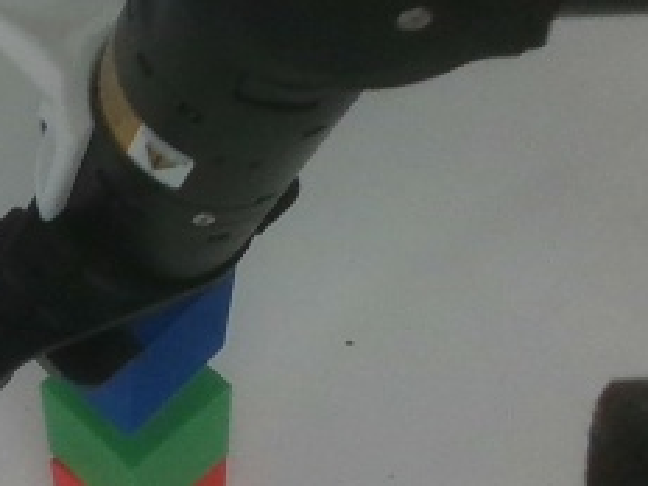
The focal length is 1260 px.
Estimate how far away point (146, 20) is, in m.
0.265
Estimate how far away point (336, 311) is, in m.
0.612
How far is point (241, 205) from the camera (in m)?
0.312
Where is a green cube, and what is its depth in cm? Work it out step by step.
Position in the image: (138, 467)
Edge pixels: (57, 457), (227, 448)
Apparent size = √((227 − 57)² + (457 − 448)²) = 170 px
True size ≈ 6.6 cm
Depth = focal length × true size ÷ apparent size = 1260 × 6.6 ÷ 170 = 48.9 cm
